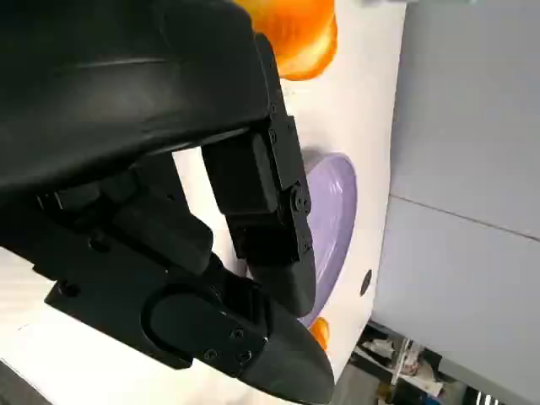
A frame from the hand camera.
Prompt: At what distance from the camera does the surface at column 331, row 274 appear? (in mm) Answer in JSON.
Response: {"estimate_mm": 388}

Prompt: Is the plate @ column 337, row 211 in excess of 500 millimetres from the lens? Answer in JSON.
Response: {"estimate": false}

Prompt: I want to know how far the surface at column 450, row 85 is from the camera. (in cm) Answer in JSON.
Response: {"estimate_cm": 45.9}

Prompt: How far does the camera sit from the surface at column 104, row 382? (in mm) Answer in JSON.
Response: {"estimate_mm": 183}

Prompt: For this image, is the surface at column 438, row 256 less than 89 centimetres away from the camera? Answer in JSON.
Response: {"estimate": true}

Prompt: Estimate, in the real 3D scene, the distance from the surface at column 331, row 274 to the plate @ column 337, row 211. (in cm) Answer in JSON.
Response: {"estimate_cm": 7.5}

